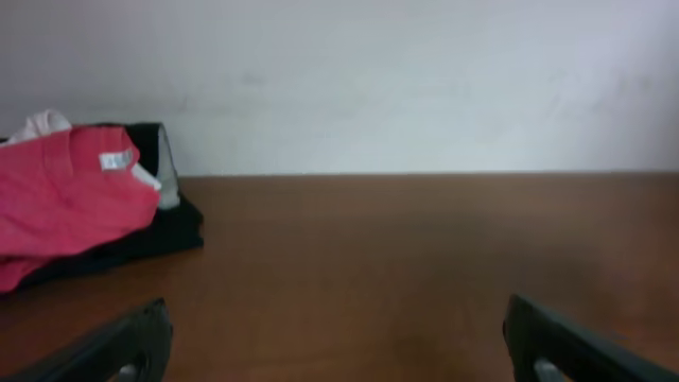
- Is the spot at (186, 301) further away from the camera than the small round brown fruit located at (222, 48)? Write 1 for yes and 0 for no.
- I'd need a view that shows the small round brown fruit, and this one doesn't.
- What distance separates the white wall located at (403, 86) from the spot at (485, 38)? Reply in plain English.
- A string stretched from the white wall located at (403, 86) to the spot at (485, 38) would measure 15.8 centimetres.
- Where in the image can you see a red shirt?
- (58, 202)
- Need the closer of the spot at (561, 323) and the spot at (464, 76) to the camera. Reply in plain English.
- Out of the spot at (561, 323) and the spot at (464, 76), closest to the camera is the spot at (561, 323).
